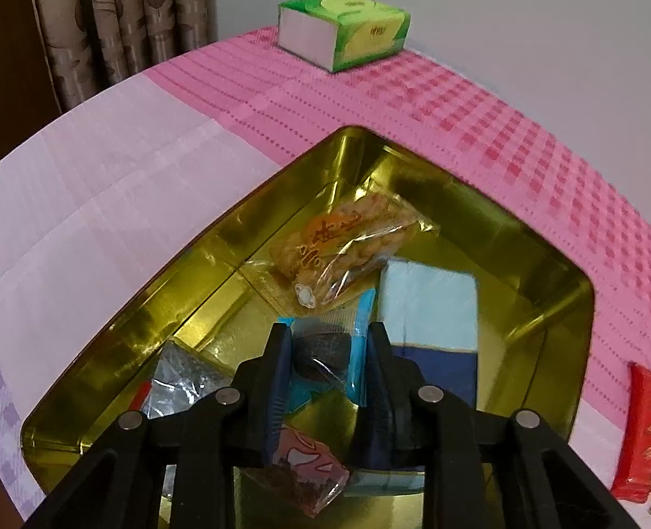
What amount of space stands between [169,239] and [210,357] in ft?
0.254

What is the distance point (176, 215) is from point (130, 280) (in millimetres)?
51

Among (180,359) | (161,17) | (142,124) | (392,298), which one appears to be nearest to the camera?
(180,359)

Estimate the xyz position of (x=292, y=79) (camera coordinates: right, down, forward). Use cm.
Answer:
(-3.3, -18.1, 28.5)

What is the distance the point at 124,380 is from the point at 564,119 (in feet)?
1.574

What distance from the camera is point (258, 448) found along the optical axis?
0.216 feet

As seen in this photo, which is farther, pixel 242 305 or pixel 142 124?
pixel 142 124

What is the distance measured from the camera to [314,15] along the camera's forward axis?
0.265 meters

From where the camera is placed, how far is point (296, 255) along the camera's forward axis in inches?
6.35

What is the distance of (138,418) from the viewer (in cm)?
6.7

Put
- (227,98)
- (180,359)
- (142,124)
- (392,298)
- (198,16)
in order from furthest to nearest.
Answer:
1. (198,16)
2. (227,98)
3. (142,124)
4. (392,298)
5. (180,359)

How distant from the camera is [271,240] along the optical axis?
0.585ft

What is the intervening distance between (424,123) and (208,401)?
28.4 centimetres

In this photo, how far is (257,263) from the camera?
175mm

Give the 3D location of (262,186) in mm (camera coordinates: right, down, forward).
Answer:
(-29, -35, 145)

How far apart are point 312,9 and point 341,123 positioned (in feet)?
0.497

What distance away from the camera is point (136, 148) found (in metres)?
0.219

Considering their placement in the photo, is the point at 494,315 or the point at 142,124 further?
the point at 142,124

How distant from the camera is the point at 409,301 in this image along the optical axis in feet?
0.525

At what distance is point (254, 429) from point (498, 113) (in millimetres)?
388

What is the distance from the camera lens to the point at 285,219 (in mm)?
178

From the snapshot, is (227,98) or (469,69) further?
(469,69)

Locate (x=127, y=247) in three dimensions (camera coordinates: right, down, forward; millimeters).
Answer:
(-122, -9, 176)
